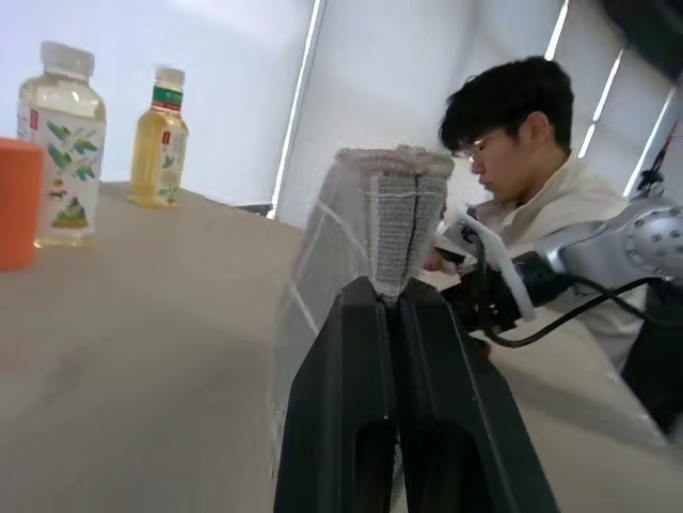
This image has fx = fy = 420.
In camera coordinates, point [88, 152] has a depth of 37.8 cm.
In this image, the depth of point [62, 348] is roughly 24.5 cm.
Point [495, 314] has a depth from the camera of 34.0 cm.
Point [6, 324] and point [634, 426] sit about 46.1 cm from each other.
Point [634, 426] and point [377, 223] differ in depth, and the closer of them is point [377, 223].
